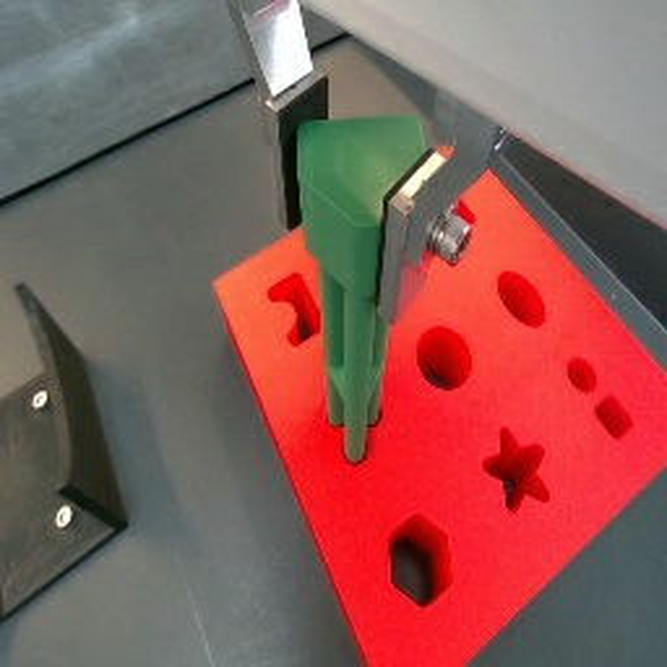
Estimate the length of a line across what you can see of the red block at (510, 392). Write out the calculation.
Physical size: about 23.1 cm
Edges: (291, 483), (636, 341)
Size in pixels = sqrt((636 - 291)^2 + (483 - 341)^2) = 373 px
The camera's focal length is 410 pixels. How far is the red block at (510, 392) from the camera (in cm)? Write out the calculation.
Distance from the camera = focal length * physical size / size in pixels = 410 * 23.1 / 373 = 25.4 cm
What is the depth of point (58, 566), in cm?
25.4
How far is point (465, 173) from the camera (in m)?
0.10
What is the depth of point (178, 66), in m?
0.43
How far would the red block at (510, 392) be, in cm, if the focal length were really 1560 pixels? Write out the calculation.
Distance from the camera = focal length * physical size / size in pixels = 1560 * 23.1 / 373 = 96.6 cm
